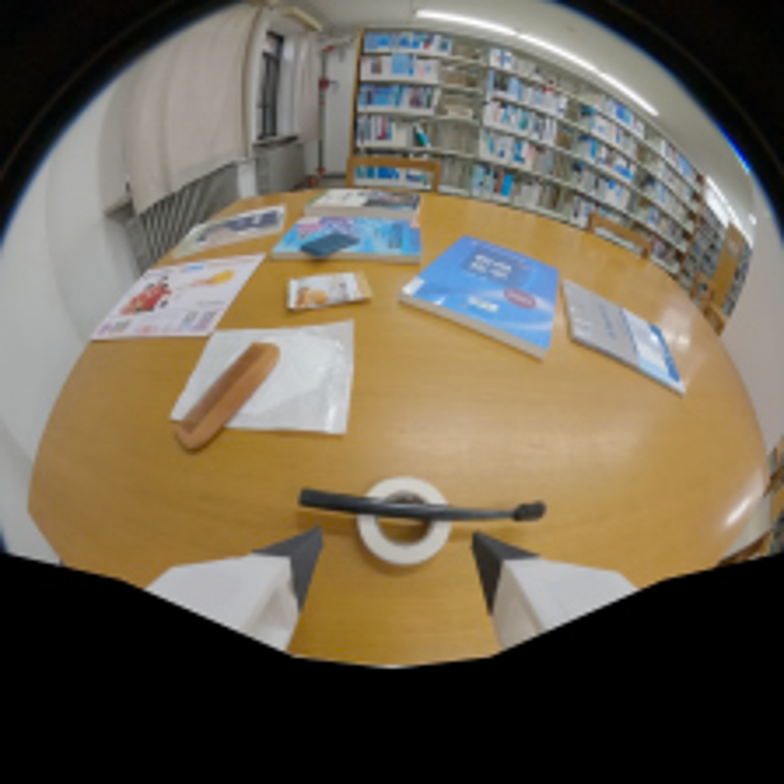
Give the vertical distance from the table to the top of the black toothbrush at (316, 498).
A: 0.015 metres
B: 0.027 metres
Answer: B
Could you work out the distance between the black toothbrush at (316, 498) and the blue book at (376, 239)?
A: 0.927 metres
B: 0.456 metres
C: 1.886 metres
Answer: B
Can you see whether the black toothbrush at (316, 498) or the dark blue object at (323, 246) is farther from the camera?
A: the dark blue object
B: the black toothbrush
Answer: A
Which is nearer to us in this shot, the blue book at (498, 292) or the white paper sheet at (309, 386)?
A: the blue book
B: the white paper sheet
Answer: B
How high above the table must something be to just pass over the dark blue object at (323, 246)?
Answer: 0.017 metres
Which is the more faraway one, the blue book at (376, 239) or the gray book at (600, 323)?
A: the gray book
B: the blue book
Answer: B
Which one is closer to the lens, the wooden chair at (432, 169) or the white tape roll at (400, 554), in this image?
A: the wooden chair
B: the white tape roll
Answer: B
